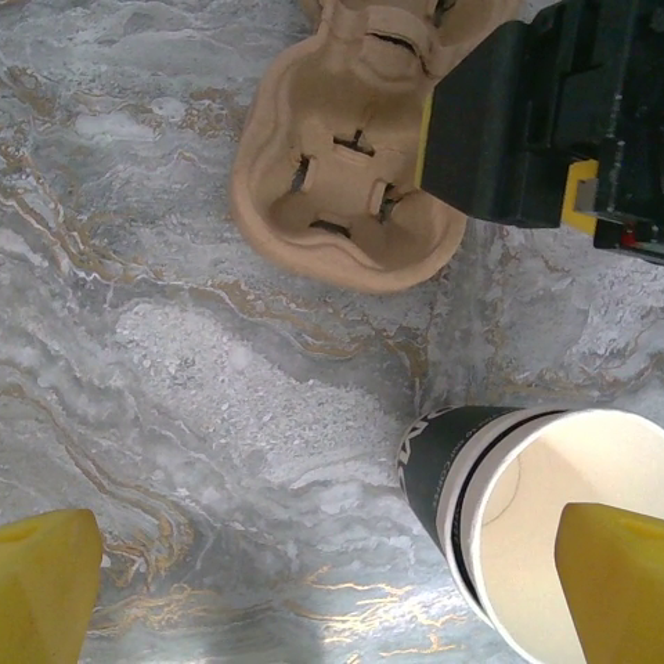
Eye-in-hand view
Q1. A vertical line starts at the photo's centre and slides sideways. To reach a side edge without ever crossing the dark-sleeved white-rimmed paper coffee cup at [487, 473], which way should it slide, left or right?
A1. Left.

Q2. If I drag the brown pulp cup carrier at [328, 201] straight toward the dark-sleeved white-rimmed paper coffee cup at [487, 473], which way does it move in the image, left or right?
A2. Right.

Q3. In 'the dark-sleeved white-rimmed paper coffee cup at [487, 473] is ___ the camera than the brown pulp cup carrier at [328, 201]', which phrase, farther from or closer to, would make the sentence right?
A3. Closer to.

